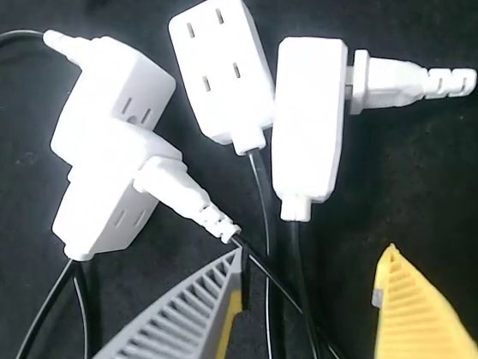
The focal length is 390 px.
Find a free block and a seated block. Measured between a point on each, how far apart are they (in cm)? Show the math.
Free block: pixel (223, 68), depth ≈ 14.0 cm
Seated block: pixel (313, 110), depth ≈ 11.8 cm
Gap in the image plane ≈ 3.6 cm
Depth gap = 14.0 − 11.8 = 2.2 cm
Distance = √(gap in the image plane² + depth gap²) = √(3.6² + 2.2²) = 4.2 cm
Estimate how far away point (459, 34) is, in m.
0.135
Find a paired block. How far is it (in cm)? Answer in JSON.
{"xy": [107, 145], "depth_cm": 13.9}
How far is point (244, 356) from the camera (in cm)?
14.3
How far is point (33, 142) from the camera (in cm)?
18.7
